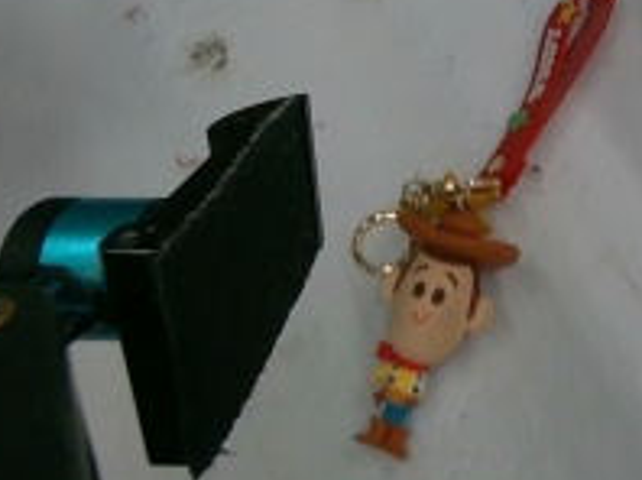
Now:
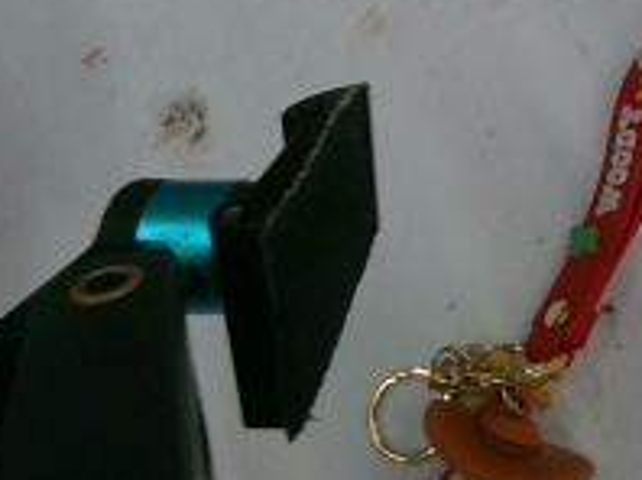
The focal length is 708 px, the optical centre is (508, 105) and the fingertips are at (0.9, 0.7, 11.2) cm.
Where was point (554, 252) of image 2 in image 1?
[497, 131]
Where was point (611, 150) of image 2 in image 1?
[539, 59]
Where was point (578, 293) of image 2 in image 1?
[512, 150]
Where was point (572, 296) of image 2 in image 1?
[508, 152]
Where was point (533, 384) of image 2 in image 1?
[477, 204]
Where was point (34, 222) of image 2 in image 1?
[83, 128]
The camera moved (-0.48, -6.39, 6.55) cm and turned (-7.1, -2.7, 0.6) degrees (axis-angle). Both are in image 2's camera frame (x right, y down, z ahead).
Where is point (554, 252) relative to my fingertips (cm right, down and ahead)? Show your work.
Match in image 1: (497, 131)
Lens distortion: small
With the camera's turn undone = (497, 131) rotated by (7.1, 2.7, -0.6) degrees = (530, 43)
Parallax in y = 43 − 252 = -209 px
Pixels from centre = 43 − 105 = -62 px
Depth = (focal length × move down − pixels from centre × move ahead) / parallax = (708 × (-6.39) − (-62) × 6.55) / (-209) = (-4524.12 − (-406.1)) / (-209) = -4118.02 / (-209) = 19.7 cm
Right of the camera = (x − centre x) × depth / focal length = (554 − 508) × 19.7 / 708 = 1.3 cm
Down from the camera = (y − centre y) × depth / focal length = (252 − 105) × 19.7 / 708 = 4.1 cm
Offset = (right, down, depth) − fingertips = (1.3, 4.1, 19.7) − (0.9, 0.7, 11.2) = (0.4, 3.4, 8.5) cm
Between the fingers? no
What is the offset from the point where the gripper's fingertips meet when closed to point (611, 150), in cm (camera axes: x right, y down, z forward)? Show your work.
Match in image 1: (539, 59)
Lens distortion: small
With the camera's turn undone = (539, 59) rotated by (7.1, 2.7, -0.6) degrees = (572, -31)
Parallax in y = -31 − 150 = -181 px
Pixels from centre = -31 − 105 = -136 px
Depth = (focal length × move down − pixels from centre × move ahead) / parallax = (708 × (-6.39) − (-136) × 6.55) / (-181) = (-4524.12 − (-890.8)) / (-181) = -3633.32 / (-181) = 20.1 cm
Right of the camera = (x − centre x) × depth / focal length = (611 − 508) × 20.1 / 708 = 2.9 cm
Down from the camera = (y − centre y) × depth / focal length = (150 − 105) × 20.1 / 708 = 1.3 cm
Offset = (right, down, depth) − fingertips = (2.9, 1.3, 20.1) − (0.9, 0.7, 11.2) = (2.0, 0.6, 8.9) cm
Between the fingers? no
